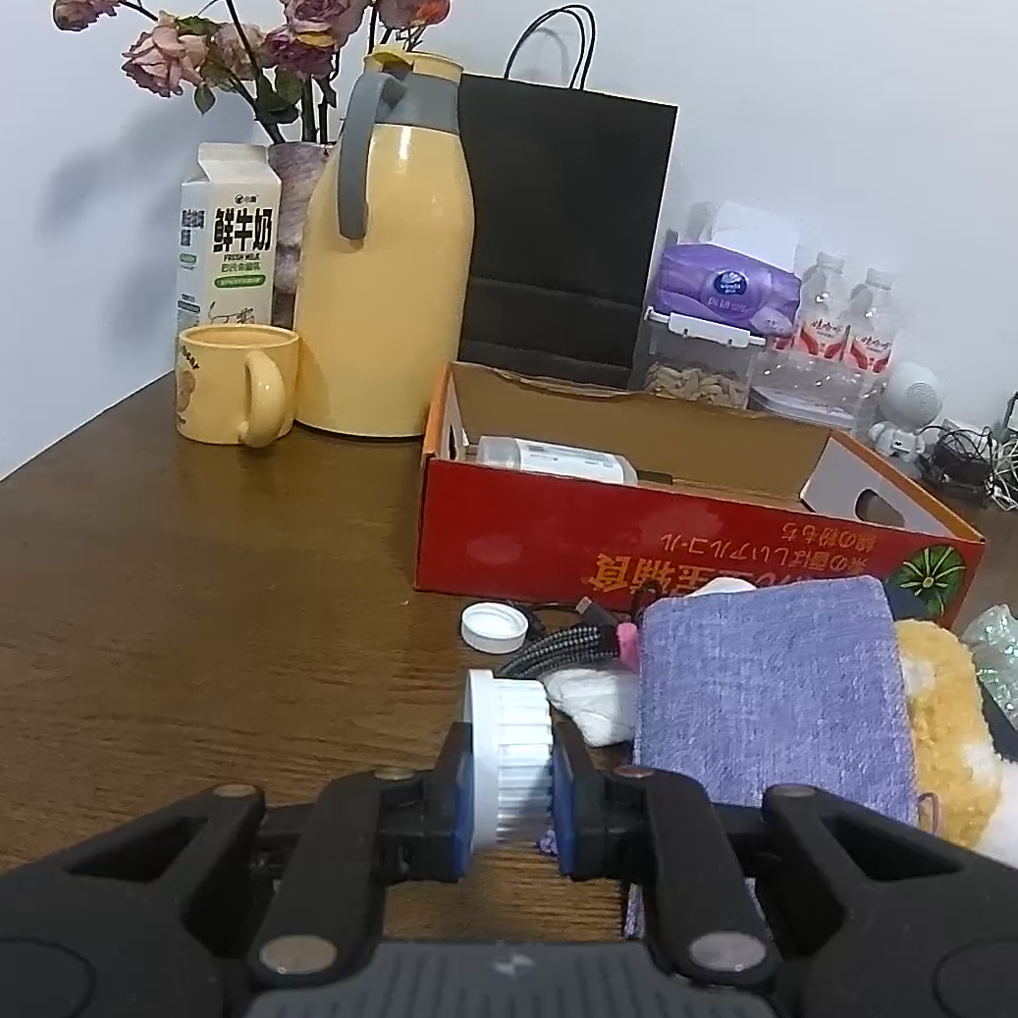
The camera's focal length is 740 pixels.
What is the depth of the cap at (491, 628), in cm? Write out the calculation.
Actual span ≈ 3.0 cm
Edges: (461, 628), (527, 628)
Span in the image = 527 − 461 = 66 px
Depth = focal length × actual span / span in the image = 740 × 3.0 / 66 = 33.6 cm
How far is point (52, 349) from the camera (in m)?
0.763
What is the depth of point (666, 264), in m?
0.640
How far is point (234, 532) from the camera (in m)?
0.395
